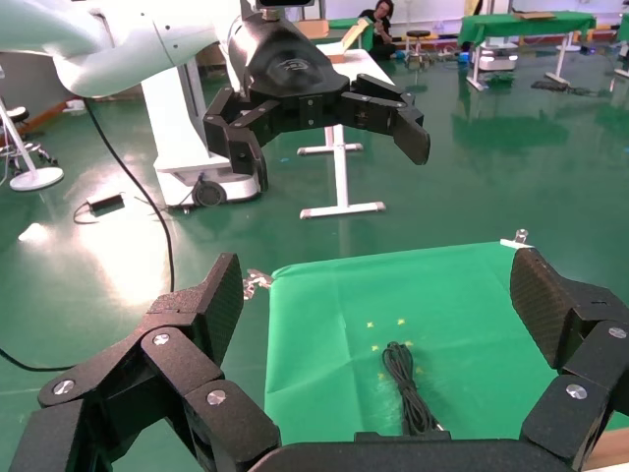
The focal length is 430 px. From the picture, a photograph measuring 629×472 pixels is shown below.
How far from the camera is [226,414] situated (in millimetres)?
80

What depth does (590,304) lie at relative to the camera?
106 millimetres

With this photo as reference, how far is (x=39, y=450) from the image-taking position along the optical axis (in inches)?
2.99

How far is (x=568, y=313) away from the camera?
0.107 metres

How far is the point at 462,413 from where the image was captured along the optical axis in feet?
2.020

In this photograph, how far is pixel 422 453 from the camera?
0.216 ft

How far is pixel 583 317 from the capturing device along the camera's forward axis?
10.2 cm
